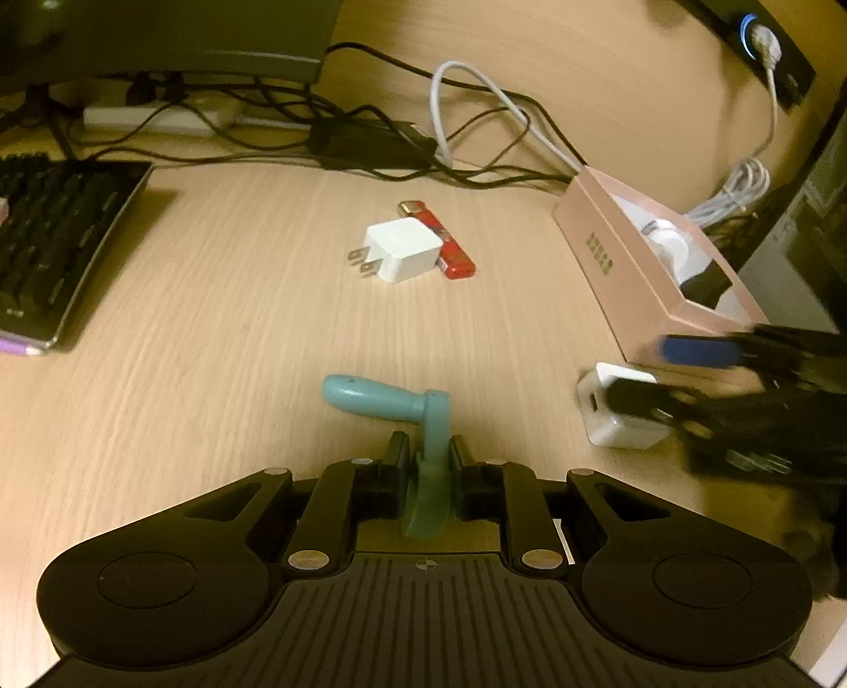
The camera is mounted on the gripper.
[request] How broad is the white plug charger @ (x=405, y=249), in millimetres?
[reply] 47 millimetres
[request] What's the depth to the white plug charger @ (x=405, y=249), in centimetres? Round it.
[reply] 24 centimetres
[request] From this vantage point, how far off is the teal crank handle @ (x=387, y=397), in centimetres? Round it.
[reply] 17 centimetres
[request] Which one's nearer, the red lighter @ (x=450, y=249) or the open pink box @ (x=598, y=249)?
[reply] the red lighter
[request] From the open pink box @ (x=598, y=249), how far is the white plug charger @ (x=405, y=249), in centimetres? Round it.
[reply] 18 centimetres
